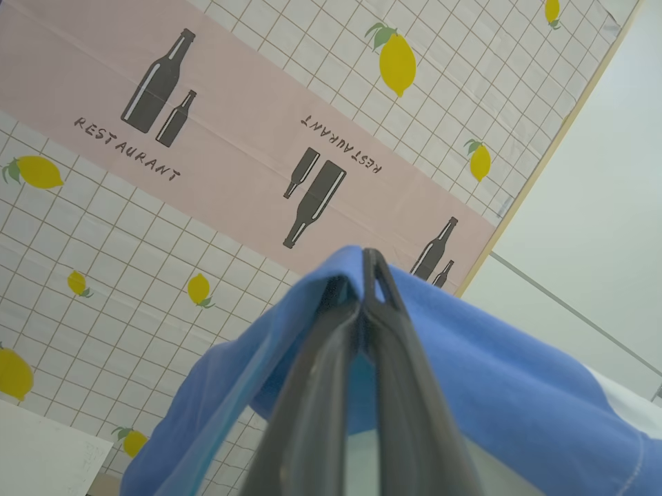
<question>Calculate the distance from the point at (125, 46) to the point at (154, 230). Answer in metres.</question>
<answer>0.297</answer>
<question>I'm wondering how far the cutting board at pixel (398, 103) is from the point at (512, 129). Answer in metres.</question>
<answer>not found</answer>
